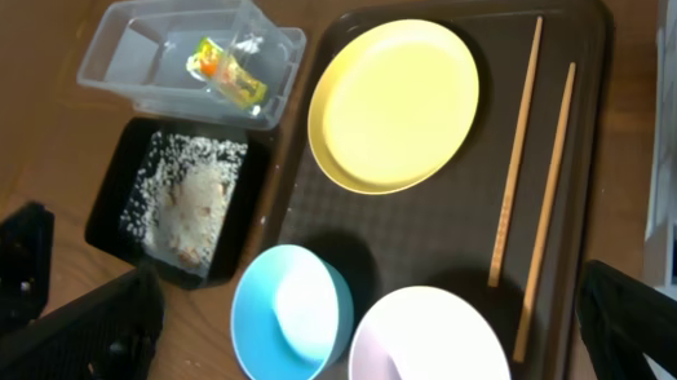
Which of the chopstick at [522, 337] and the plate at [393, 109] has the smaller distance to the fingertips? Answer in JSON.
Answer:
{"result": "chopstick"}
